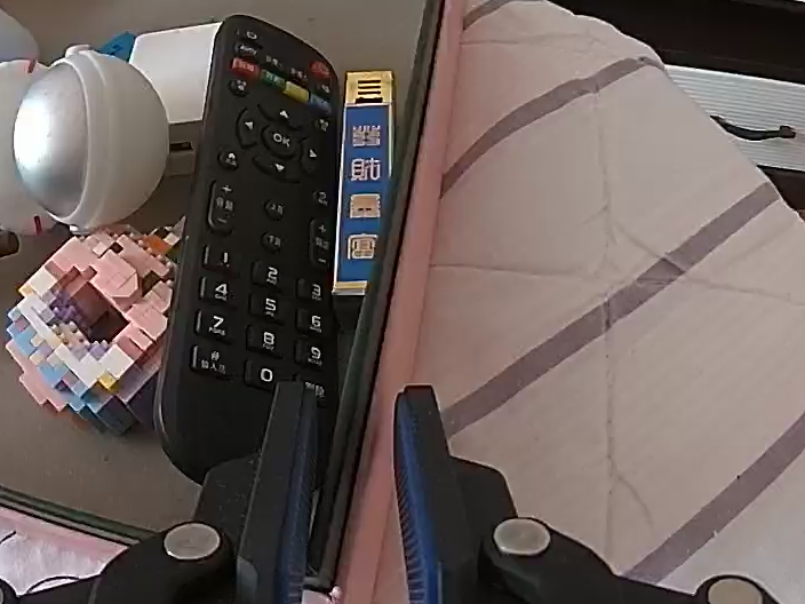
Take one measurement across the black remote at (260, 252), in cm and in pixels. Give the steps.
Physical size ≈ 3.8 cm
Opposite edges: (184, 243), (332, 262)
Apparent size = √((332 - 184)² + (262 - 243)²) = 149 px
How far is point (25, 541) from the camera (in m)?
0.159
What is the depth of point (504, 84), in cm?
23.2
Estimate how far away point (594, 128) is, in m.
0.217
